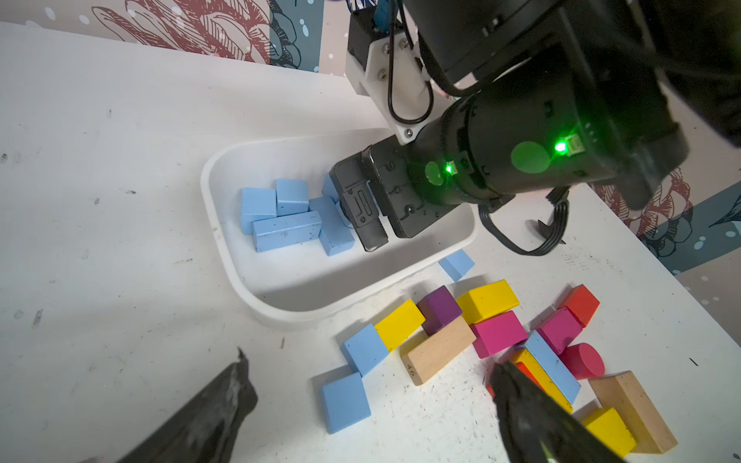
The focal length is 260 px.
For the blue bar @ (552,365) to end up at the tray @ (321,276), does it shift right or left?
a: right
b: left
b

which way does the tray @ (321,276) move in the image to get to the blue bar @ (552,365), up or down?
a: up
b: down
b

